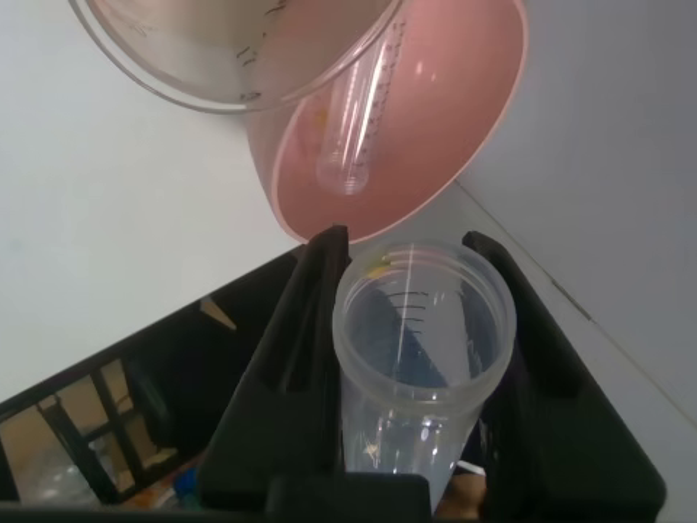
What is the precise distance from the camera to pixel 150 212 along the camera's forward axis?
0.893 ft

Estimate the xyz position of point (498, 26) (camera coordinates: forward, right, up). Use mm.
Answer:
(226, 73, 113)

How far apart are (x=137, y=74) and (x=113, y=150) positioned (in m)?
0.04

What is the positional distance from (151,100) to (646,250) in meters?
0.31

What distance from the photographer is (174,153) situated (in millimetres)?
251

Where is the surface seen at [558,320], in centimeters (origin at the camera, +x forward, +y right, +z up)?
(42.4, 19.2, -5.4)

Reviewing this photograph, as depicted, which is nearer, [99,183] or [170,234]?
[99,183]

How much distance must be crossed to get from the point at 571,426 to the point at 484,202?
0.39 m

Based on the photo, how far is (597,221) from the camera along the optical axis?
0.33m

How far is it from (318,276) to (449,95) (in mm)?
210

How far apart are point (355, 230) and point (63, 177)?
0.493 feet

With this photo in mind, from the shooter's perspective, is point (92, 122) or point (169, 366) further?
point (169, 366)

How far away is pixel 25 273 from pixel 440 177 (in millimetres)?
241

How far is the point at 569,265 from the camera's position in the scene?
0.38 m

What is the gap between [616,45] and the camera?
0.847ft

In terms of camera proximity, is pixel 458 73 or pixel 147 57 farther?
pixel 458 73

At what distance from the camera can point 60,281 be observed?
0.27 metres

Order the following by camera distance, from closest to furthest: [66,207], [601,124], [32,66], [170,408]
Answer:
[32,66] → [66,207] → [601,124] → [170,408]

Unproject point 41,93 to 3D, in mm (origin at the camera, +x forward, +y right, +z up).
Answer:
(191, -122, 67)

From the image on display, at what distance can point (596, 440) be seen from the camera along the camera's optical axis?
69mm

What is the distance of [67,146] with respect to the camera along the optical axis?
0.21m

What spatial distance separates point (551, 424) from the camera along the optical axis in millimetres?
71

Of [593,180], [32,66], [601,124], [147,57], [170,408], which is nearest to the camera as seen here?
[32,66]
